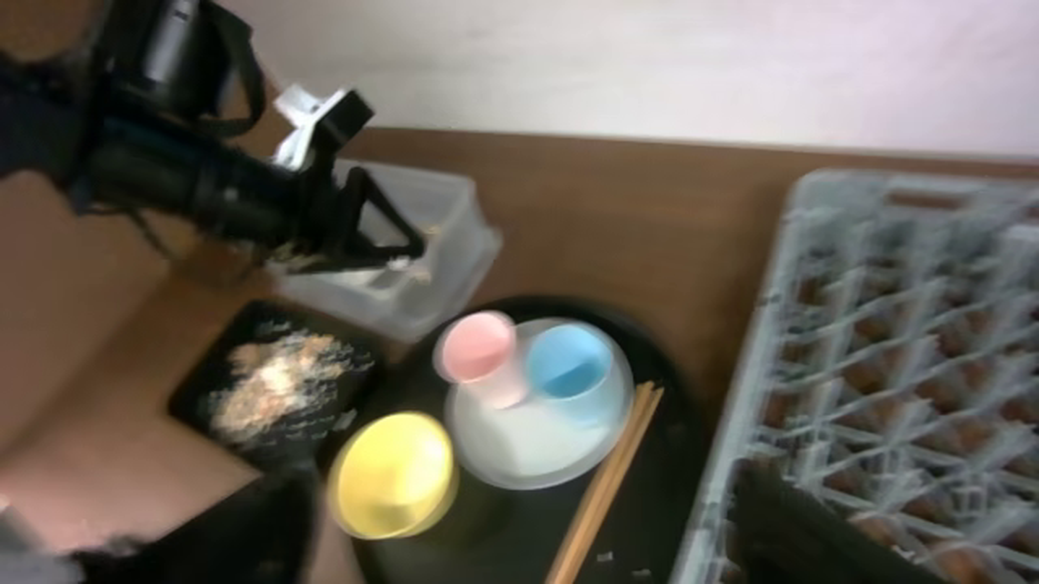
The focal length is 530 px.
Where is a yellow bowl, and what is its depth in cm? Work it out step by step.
Position in the image: (395, 472)
Opposite edges: (328, 487), (455, 466)
Size in the image = √((455 - 328)² + (487 - 466)²) = 129 px
True size ≈ 12.8 cm
Distance from the camera = focal length × true size / size in the image = 530 × 12.8 / 129 = 52.6 cm
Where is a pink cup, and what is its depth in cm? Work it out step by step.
Position in the image: (478, 362)
Opposite edges: (469, 316), (487, 405)
Size in the image = √((487 - 469)² + (405 - 316)²) = 91 px
True size ≈ 9.0 cm
Distance from the camera = focal length × true size / size in the image = 530 × 9.0 / 91 = 52.4 cm
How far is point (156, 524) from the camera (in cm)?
60.3
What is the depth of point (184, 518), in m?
0.597
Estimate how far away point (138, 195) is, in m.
0.293
